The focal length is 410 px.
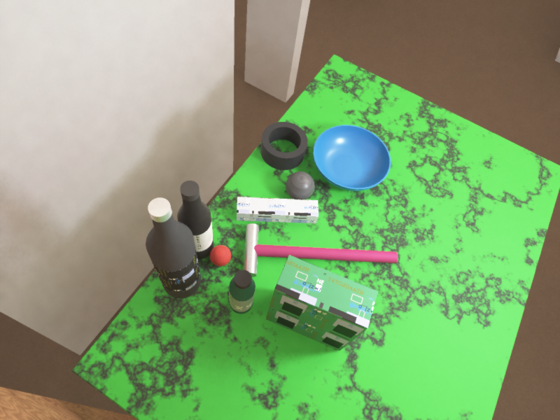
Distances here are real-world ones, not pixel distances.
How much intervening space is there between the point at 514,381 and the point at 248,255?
1.496m

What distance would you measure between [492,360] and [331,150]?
568 mm

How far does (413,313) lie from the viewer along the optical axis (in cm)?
84.7

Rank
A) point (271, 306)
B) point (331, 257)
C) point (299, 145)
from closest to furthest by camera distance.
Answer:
1. point (271, 306)
2. point (331, 257)
3. point (299, 145)

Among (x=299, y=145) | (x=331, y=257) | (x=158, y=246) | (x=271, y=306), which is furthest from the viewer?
(x=299, y=145)

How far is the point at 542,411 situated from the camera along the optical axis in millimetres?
1673

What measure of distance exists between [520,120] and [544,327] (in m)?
1.244

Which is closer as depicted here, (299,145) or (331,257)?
(331,257)

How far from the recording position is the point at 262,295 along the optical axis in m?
0.833

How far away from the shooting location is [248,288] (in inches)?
28.08

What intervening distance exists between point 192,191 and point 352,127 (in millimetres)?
499

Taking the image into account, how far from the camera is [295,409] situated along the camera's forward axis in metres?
0.739

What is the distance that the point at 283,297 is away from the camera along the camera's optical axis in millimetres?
660

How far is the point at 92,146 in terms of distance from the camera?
103.1 centimetres

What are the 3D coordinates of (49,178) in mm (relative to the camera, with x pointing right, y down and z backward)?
(-532, -73, -954)

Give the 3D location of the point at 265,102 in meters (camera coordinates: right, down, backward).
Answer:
(-0.081, -0.603, -2.322)

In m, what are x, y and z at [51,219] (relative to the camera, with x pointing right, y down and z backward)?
(-0.572, 0.024, -1.035)

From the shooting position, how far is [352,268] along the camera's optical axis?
0.882 meters

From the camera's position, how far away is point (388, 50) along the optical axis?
8.675ft

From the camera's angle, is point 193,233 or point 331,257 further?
point 331,257

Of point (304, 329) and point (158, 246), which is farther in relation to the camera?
point (304, 329)

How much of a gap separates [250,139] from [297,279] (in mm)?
1612

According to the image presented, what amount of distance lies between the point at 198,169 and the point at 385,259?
1.013 meters
